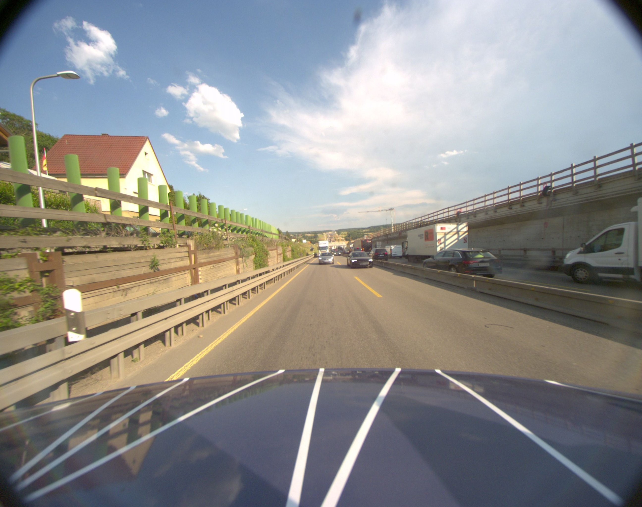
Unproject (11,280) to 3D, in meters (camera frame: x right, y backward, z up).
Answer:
(-3.59, -2.60, -0.28)

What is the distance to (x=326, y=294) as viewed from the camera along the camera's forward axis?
8752 millimetres

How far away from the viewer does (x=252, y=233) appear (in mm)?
13556

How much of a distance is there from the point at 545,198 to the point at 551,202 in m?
0.57

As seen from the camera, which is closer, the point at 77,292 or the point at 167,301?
the point at 77,292

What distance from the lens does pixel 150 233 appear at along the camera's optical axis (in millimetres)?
4932

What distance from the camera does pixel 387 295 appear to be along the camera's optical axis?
8213 millimetres

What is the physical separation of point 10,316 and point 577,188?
22190 millimetres

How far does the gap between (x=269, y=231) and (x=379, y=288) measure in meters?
12.0

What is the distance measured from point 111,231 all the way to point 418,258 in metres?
22.5

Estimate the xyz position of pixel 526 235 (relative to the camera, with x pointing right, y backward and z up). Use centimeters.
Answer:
(1637, -1804, 164)

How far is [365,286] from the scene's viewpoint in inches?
412

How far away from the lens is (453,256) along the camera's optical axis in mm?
10942

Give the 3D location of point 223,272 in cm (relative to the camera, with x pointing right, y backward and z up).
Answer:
(-340, -780, -56)

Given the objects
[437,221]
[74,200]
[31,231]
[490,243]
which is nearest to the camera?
[31,231]

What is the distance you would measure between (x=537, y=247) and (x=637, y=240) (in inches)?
488

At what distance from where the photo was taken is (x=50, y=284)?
2.96 metres

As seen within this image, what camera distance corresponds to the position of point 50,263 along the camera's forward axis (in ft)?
10.9

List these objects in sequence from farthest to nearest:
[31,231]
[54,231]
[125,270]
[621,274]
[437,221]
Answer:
[437,221] > [621,274] > [125,270] > [54,231] > [31,231]

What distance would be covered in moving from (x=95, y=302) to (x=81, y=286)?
32 centimetres

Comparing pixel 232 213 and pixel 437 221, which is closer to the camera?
pixel 232 213

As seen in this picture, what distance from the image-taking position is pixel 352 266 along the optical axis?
2027cm

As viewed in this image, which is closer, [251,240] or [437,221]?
[251,240]
